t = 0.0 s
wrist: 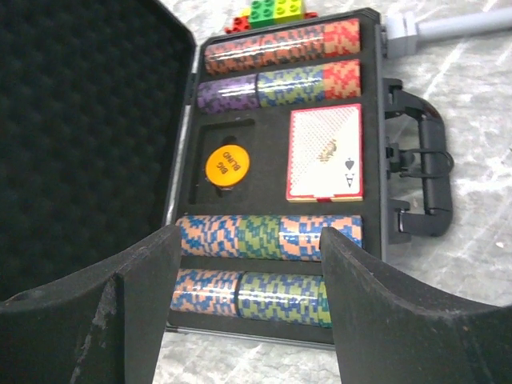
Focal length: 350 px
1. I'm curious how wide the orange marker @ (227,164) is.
2.0 inches
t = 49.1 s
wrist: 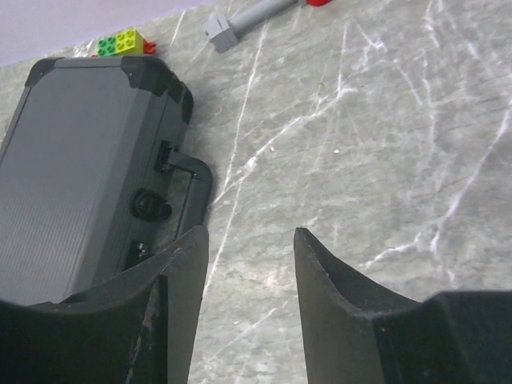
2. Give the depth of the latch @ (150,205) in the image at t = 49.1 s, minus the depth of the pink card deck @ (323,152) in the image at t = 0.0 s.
3.1 inches
